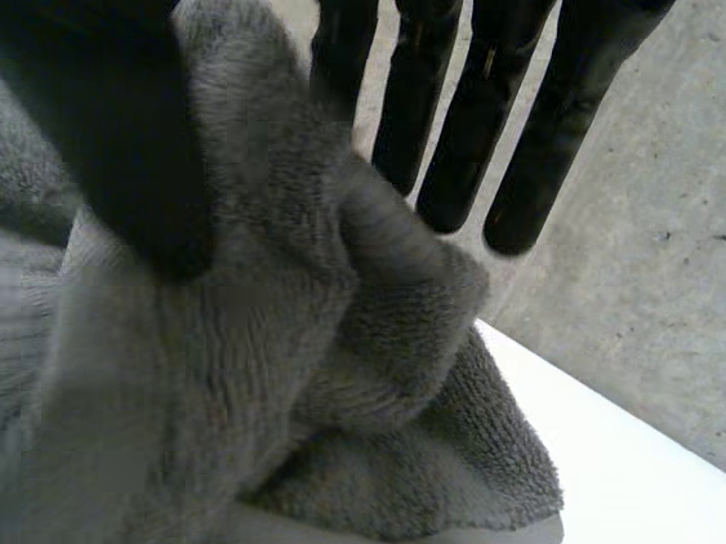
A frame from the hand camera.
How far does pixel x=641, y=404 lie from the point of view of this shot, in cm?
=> 45.3 cm, roughly.
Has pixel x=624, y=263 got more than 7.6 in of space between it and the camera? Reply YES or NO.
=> YES
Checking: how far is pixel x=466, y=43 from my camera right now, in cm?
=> Estimated at 55.5 cm.
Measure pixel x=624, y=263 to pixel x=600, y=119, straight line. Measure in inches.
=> Roughly 5.4 in.
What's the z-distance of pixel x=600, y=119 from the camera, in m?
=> Pixel x=600, y=119 sits about 0.481 m away.
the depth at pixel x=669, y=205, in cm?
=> I'd say 44.8 cm.
